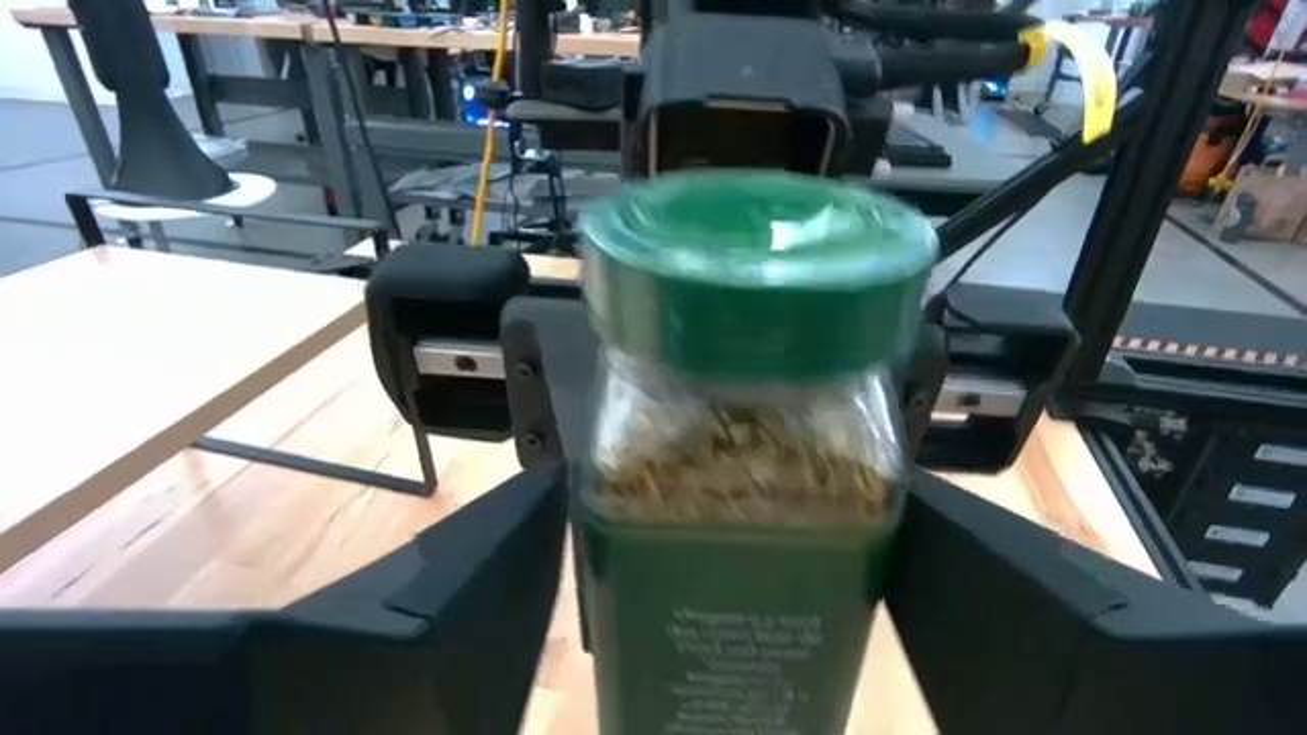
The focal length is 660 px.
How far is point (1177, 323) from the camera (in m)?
2.380
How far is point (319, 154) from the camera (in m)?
2.762
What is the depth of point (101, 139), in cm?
279.1
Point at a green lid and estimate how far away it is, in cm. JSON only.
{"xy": [760, 266], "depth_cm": 6.6}
